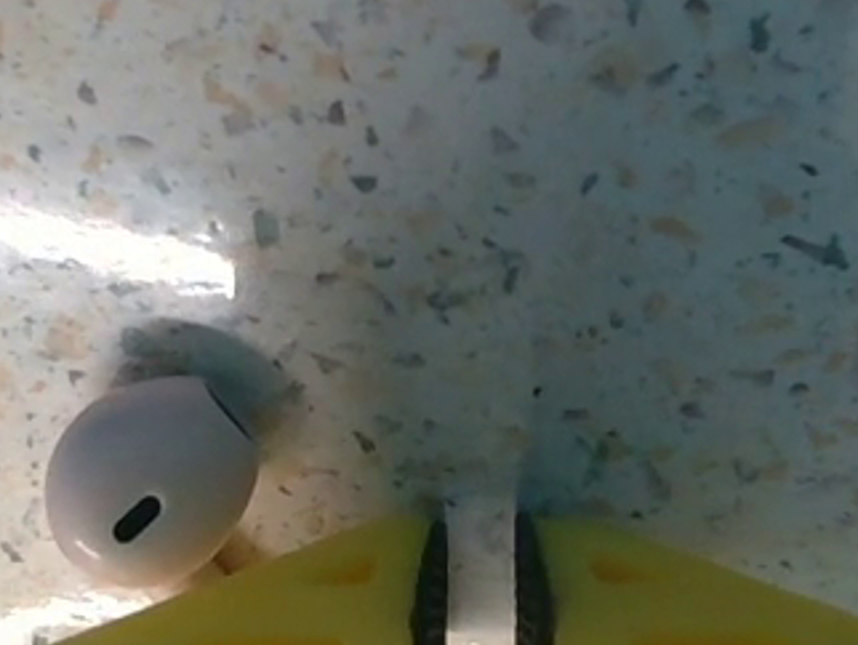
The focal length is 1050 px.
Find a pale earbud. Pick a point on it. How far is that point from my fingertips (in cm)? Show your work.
Where the fingertips would meet: pixel (477, 566), depth ≈ 9.3 cm
Pale earbud: pixel (153, 467), depth ≈ 8.2 cm
Forward = object depth − fingertip depth = 8.2 − 9.3 = -1.1 cm
Right of the fingertips ≈ -2.6 cm
Down from the fingertips ≈ -1.2 cm
Total distance = √(forward² + right² + down²) = √((-1.1)² + (-2.6)² + (-1.2)²) = 3.1 cm
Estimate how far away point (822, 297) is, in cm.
8.0
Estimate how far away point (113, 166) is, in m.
0.08
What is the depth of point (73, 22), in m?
0.07
